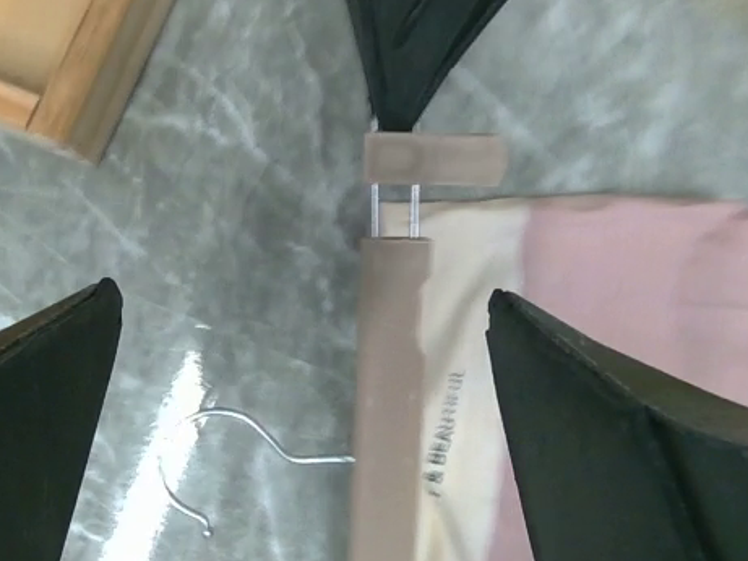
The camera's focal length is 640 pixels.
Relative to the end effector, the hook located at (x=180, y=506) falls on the left.
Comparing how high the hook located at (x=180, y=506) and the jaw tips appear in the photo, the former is lower.
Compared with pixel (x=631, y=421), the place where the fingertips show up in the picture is higher.
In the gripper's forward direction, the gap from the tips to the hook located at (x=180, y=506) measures 0.007 m.
